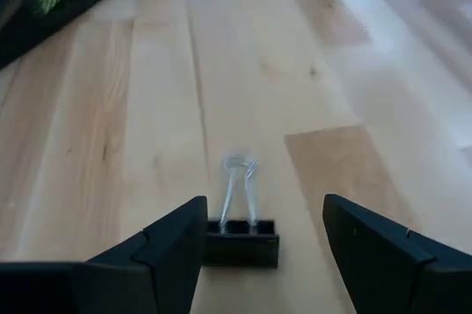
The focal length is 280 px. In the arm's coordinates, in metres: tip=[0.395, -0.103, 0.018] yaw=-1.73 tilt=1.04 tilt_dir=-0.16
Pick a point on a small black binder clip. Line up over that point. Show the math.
Small black binder clip: pixel (241, 242)
Spot straight below the gripper: (265, 227)
Offset right in the image ≈ -0.010 m
Offset up in the image ≈ -0.008 m
Image right, in the arm's axes = (cos(yaw), sin(yaw)) = (cos(-1.73), sin(-1.73)) = (-0.159, -0.987)
Image up, in the arm's axes = (-sin(yaw), cos(yaw)) = (0.987, -0.159)
Move = offset right · image right + offset up · image up = -0.010 · (-0.159, -0.987) + (-0.008) · (0.987, -0.159) = (-0.006, 0.011) m
Goal = tip + move = (0.395, -0.103) + (-0.006, 0.011) = (0.389, -0.092) m
Length of the move = √((-0.006)² + 0.011²) = 0.013 m
Lined up before the move (within 0.02 m)? 0.013 < 0.02, so yes
